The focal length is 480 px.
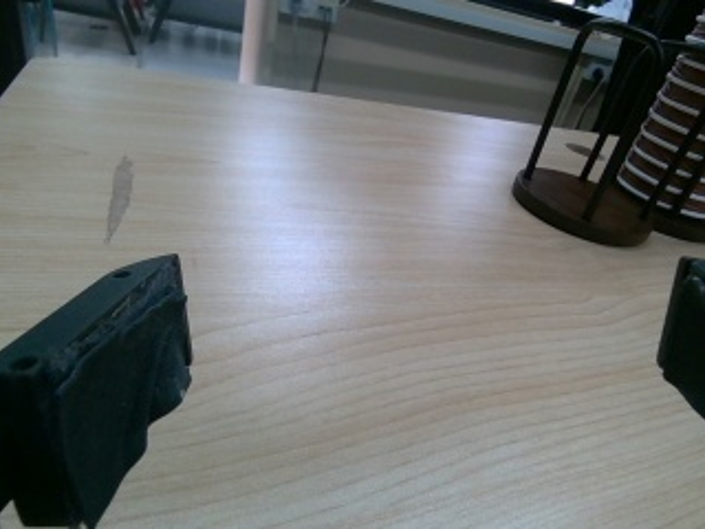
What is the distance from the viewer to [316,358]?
0.593 ft

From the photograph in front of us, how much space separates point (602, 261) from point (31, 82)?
1.372ft

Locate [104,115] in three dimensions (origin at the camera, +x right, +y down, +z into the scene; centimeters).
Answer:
(-16.7, -10.1, 33.0)

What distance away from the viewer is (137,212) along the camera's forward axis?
0.24m

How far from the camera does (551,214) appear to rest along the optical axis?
334 millimetres

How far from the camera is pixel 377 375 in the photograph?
179 millimetres

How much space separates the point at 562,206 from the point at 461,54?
1519 millimetres

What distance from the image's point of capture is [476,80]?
1.75m

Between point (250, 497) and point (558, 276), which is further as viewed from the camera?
point (558, 276)

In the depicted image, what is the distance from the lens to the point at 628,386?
0.20m

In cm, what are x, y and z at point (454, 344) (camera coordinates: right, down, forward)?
(4.4, 3.4, 20.3)

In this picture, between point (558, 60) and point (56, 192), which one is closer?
point (56, 192)

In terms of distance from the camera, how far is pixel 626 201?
0.38m

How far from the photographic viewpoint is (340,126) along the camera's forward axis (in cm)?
42.0

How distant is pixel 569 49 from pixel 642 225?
1751 millimetres

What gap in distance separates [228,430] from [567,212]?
279 millimetres

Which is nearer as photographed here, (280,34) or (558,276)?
(558,276)

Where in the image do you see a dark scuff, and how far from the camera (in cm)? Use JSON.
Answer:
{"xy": [115, 192], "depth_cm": 25.1}
